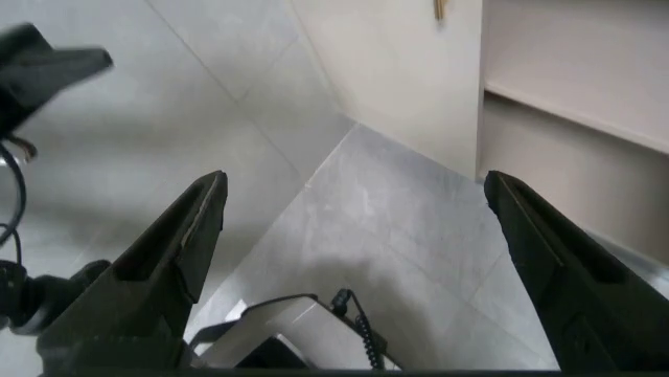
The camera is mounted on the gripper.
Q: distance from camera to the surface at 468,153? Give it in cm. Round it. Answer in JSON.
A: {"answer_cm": 54}
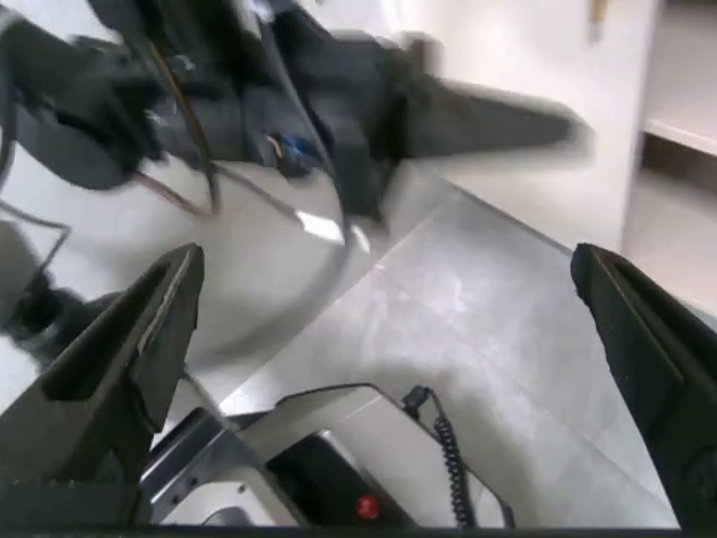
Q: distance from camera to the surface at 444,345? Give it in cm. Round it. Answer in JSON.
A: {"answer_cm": 120}
